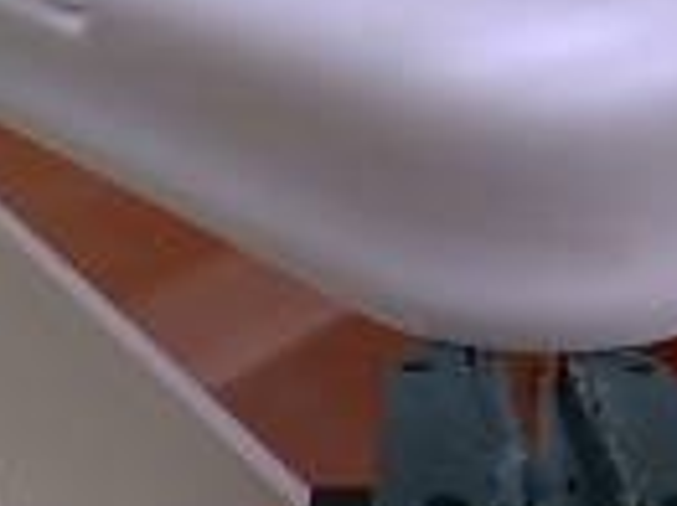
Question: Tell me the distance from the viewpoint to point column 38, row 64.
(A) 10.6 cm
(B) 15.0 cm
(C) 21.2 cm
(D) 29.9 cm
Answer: B

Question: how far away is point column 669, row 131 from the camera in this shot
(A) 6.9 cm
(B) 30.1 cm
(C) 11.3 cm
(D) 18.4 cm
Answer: C

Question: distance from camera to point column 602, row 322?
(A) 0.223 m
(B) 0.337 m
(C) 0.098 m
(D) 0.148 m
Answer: C

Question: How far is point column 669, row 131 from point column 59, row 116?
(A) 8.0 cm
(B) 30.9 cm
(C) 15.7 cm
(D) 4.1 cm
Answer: A

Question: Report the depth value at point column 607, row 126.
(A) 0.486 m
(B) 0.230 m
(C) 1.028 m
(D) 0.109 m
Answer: D

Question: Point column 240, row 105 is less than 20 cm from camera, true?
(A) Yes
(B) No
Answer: A

